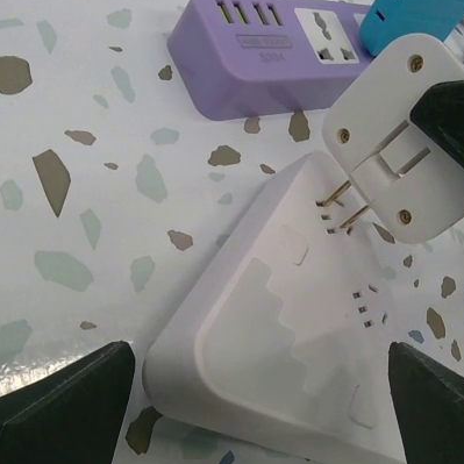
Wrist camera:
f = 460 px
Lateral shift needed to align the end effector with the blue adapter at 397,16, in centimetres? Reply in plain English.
The left-right offset of the blue adapter at 397,16 with respect to the end effector is 6.8 centimetres to the right.
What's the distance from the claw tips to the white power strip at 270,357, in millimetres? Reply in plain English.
Measured at the fingertips, my distance to the white power strip at 270,357 is 5 millimetres.
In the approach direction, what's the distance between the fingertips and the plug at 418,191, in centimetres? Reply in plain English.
The remaining forward travel before the fingers are even with the plug at 418,191 is 5.2 centimetres.
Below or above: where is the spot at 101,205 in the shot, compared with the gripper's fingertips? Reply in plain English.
In the shot, the spot at 101,205 is above the gripper's fingertips.
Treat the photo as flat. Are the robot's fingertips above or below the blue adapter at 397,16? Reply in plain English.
In the photo, the robot's fingertips are below the blue adapter at 397,16.
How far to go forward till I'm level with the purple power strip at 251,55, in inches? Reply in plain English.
The purple power strip at 251,55 lies ahead of the gripper tips, along the gripper axis, by 5.2 inches.
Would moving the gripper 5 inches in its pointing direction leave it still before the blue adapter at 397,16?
yes
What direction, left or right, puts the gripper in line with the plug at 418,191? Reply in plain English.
For alignment with the plug at 418,191, the direction of travel is right.
